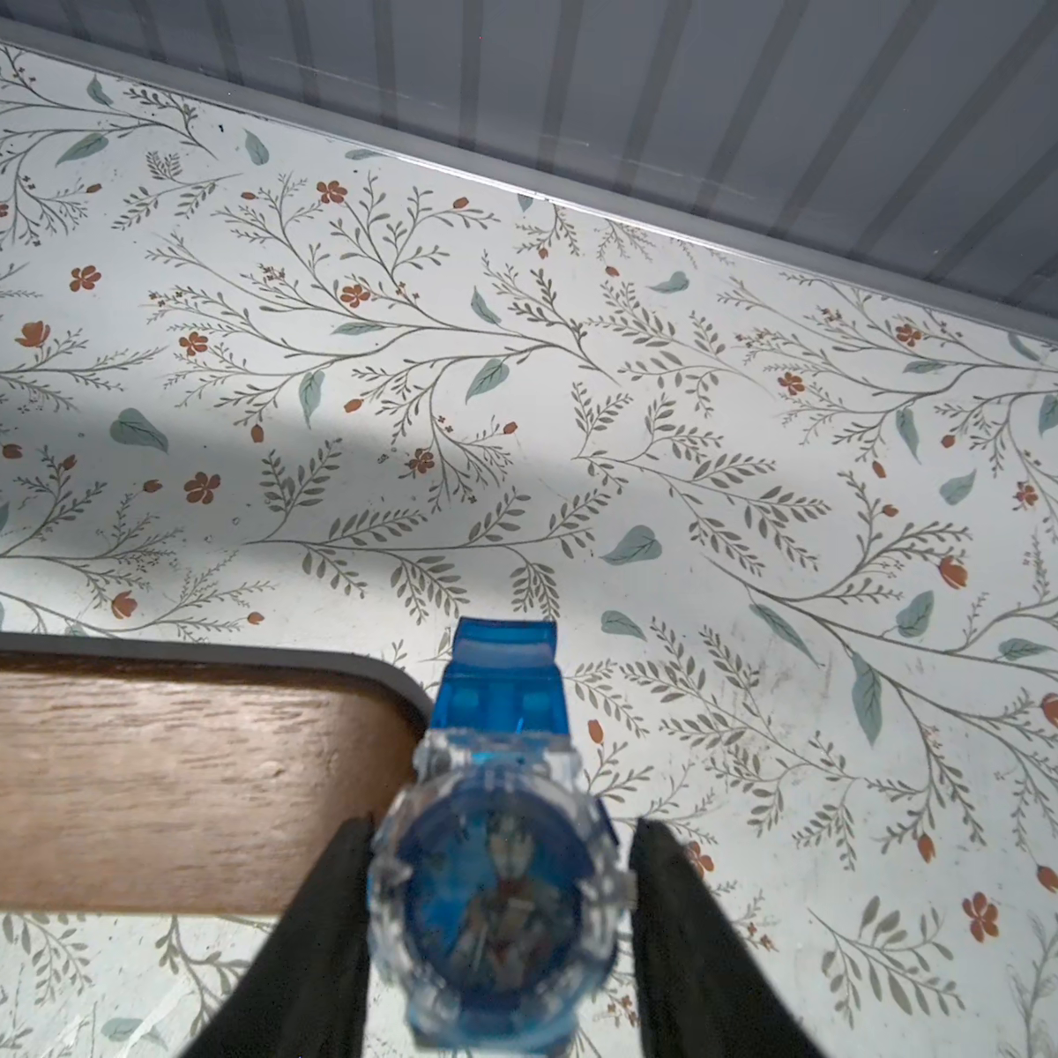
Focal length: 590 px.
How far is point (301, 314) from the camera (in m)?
0.332
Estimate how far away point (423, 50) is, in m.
0.366
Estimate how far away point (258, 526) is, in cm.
28.7
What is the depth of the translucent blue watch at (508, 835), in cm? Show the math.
True size ≈ 3.6 cm
Opposite edges: (380, 824), (618, 845)
Size in the image = sqrt((618 - 380)^2 + (845 - 824)^2) = 239 px
Distance from the camera = focal length * true size / size in the image = 590 * 3.6 / 239 = 8.9 cm
